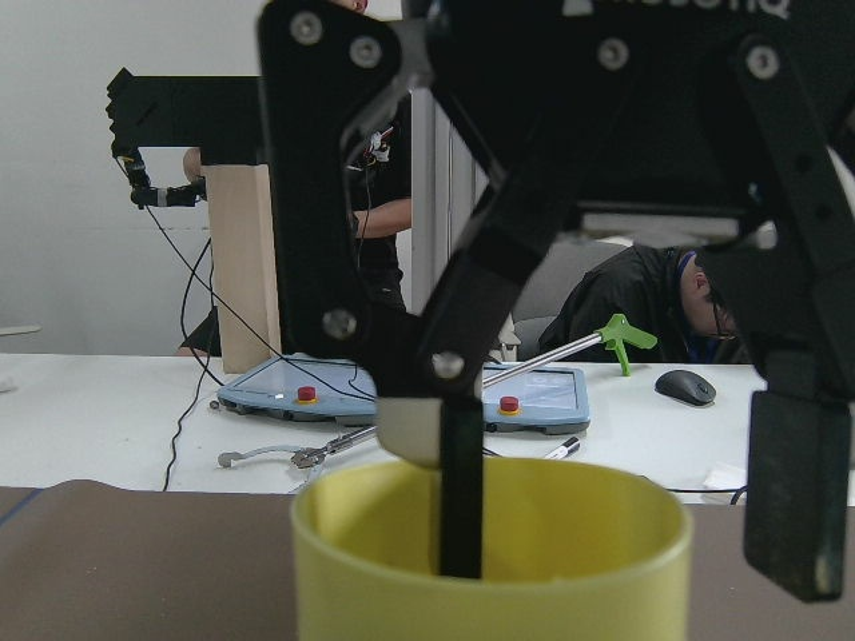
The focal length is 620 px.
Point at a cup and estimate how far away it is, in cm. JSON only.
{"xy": [585, 560], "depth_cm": 13.3}
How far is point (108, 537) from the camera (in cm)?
53.4
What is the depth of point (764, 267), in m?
0.138
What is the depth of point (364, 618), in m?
0.092
